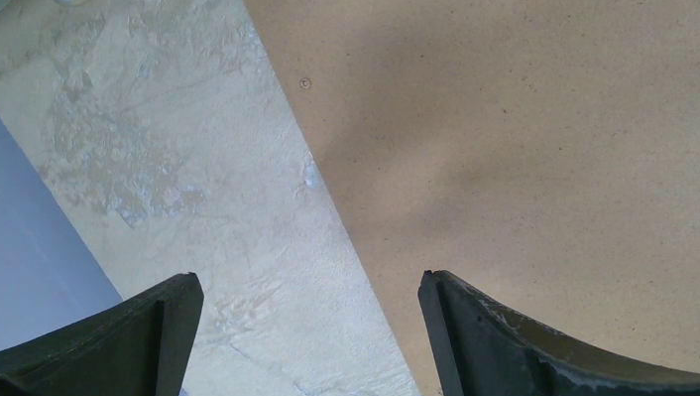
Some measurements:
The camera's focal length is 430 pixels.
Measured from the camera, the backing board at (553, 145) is 17.1 centimetres away.
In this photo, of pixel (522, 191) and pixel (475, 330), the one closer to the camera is pixel (475, 330).
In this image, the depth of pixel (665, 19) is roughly 14.7 centimetres.
